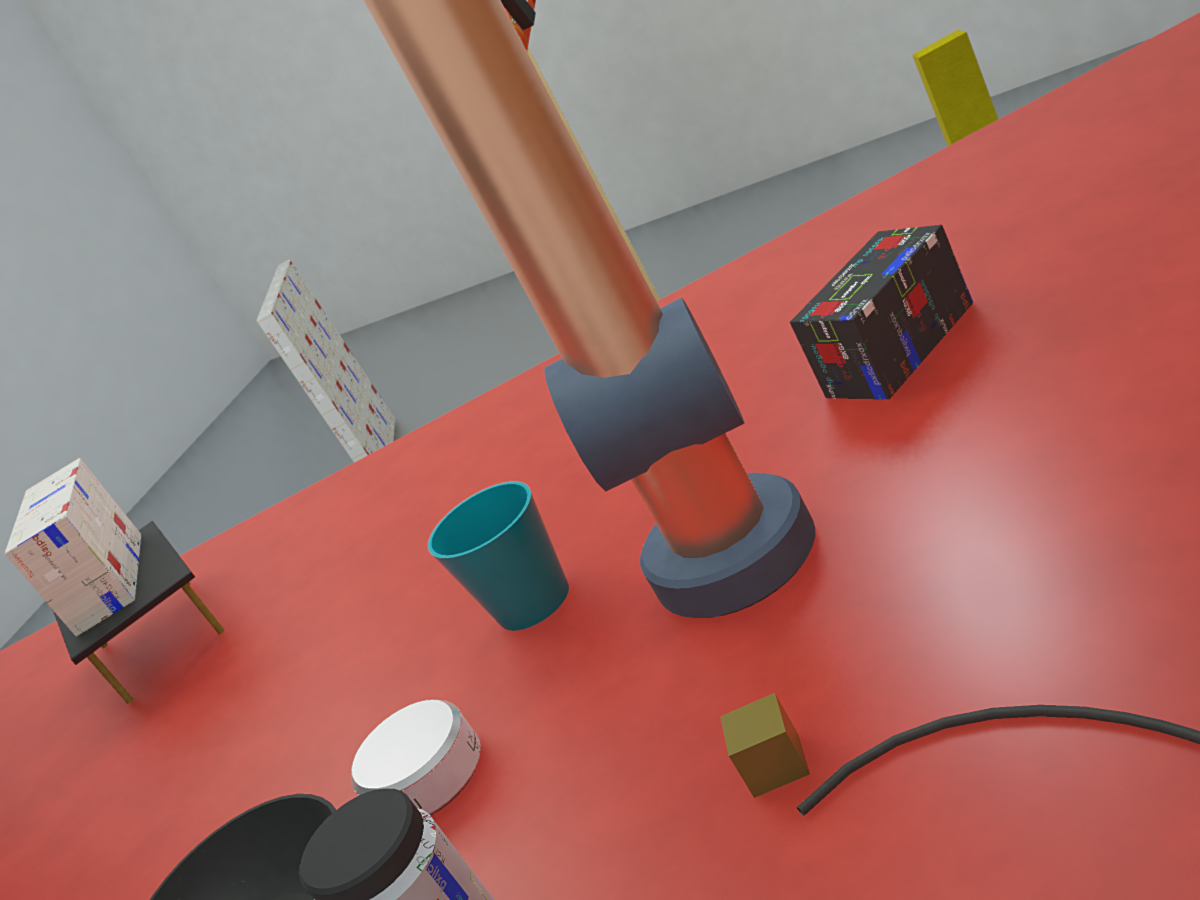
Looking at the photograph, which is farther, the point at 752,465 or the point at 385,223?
the point at 385,223

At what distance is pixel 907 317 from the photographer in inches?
39.10

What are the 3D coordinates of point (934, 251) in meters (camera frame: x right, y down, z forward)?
(0.264, -0.157, 1.011)

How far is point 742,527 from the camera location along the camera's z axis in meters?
0.855

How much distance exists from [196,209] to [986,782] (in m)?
4.643

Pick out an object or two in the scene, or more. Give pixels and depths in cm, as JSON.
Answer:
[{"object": "box", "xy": [883, 313], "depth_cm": 97.5}, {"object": "cube", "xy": [764, 745], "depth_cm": 68.8}]

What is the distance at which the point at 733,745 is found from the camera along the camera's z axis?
695mm

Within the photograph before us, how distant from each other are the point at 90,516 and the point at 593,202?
2.228 ft

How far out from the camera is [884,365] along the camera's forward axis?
978 millimetres

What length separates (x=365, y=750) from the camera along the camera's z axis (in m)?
0.865

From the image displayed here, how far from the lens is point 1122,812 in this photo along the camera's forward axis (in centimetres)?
58.5

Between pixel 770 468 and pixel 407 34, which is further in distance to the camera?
pixel 770 468

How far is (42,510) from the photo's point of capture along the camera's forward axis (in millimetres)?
1194

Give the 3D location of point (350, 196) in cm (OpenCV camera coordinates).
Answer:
(-89.2, -90.7, 457.6)

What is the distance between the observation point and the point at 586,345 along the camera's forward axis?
79.4 cm

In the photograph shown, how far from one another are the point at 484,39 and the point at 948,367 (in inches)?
17.79

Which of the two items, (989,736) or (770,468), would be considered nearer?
(989,736)

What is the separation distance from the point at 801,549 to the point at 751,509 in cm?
4.3
